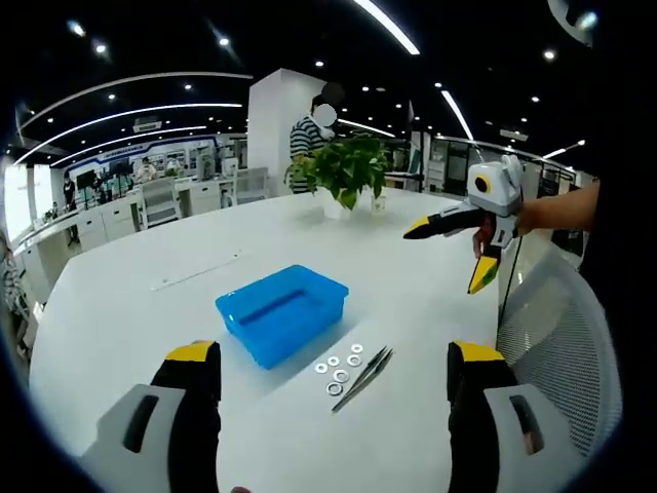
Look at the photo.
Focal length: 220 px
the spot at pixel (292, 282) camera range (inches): 15.0
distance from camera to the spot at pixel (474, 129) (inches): 166.4
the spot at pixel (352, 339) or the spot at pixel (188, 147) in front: spot at pixel (352, 339)
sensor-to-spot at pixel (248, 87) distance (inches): 130.8
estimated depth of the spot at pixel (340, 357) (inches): 10.2
